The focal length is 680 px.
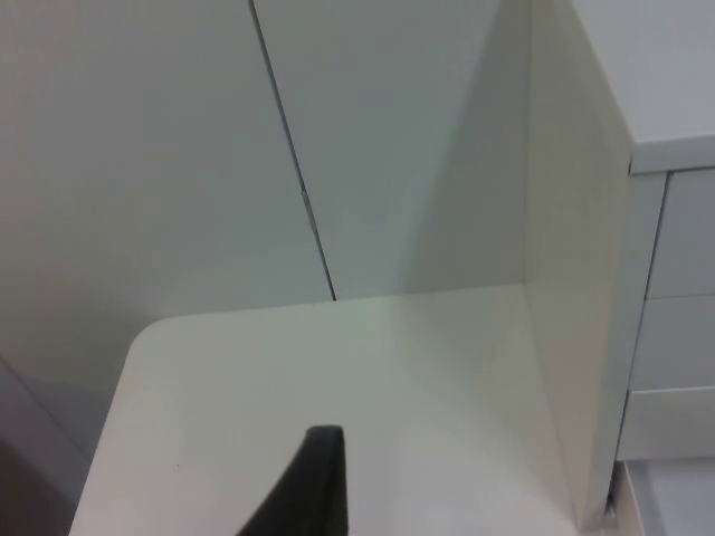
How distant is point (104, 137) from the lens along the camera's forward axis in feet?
1.930

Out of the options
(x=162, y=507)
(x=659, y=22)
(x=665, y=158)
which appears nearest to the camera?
(x=665, y=158)

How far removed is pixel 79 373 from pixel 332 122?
0.482 metres

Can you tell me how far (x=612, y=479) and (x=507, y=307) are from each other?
254mm

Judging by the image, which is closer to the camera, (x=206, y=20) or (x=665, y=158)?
(x=665, y=158)

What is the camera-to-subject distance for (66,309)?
0.752 m

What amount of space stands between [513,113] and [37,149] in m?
0.407

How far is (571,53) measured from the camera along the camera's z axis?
1.222 feet

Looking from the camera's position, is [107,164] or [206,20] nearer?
[206,20]

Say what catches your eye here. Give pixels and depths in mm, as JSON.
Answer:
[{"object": "grey partition wall", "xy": [169, 169], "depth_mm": 611}]

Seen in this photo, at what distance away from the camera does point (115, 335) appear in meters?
0.784

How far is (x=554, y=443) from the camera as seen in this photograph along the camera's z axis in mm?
574

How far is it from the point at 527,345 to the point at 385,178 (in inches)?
8.27

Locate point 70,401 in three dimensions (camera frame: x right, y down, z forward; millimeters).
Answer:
(-371, 154, 882)

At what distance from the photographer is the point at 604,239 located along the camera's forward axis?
33.2 cm

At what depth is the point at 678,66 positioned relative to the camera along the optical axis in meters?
0.303

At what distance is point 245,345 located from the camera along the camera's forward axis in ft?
2.339

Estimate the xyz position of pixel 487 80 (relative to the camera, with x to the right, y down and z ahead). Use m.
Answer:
(0.099, -0.158, 0.543)
